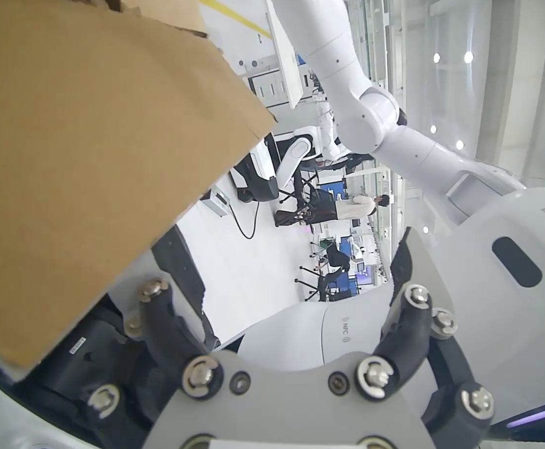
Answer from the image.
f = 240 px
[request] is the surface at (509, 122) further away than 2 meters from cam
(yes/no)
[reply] yes
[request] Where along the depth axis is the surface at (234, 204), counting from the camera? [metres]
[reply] 1.96
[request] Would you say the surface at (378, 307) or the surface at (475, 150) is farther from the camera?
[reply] surface at (475, 150)
